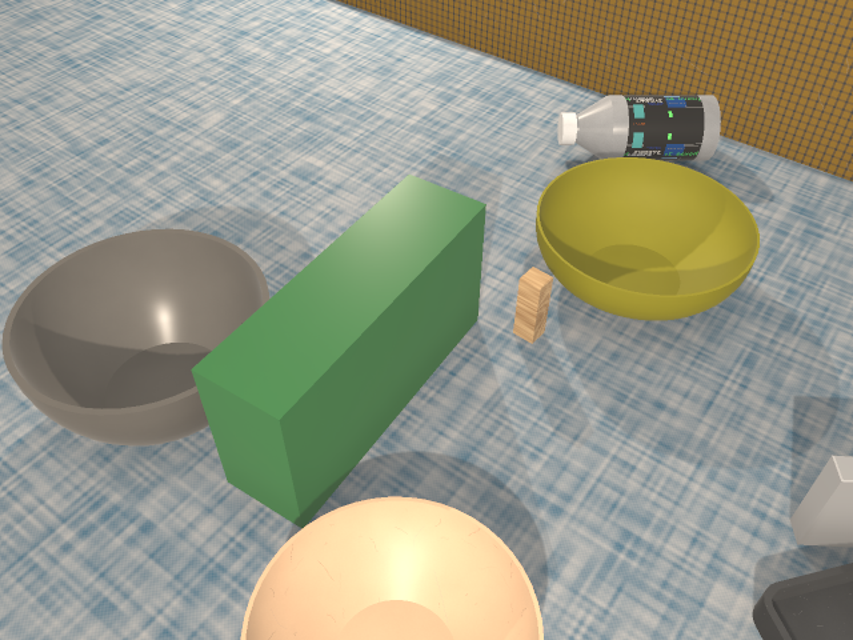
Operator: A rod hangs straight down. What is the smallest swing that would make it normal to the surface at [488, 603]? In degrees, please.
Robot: 43
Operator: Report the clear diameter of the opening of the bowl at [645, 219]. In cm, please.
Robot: 16.5
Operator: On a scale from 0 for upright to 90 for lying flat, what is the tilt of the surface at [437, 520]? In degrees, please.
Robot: 29
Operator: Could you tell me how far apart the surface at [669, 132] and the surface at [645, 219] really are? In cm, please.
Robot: 10.2
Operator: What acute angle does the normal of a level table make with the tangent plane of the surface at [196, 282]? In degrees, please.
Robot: 24
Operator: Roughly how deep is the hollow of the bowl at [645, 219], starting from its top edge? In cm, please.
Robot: 5.8
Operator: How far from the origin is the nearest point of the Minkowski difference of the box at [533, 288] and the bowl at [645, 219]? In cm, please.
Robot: 1.6
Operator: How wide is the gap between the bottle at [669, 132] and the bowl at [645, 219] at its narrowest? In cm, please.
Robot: 6.3
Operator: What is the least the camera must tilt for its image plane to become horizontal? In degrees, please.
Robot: 44
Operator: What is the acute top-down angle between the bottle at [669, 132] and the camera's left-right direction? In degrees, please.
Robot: 1
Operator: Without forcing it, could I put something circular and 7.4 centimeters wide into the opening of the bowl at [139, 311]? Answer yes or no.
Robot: Yes
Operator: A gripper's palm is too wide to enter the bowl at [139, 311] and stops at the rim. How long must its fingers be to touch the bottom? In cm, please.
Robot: 7.7
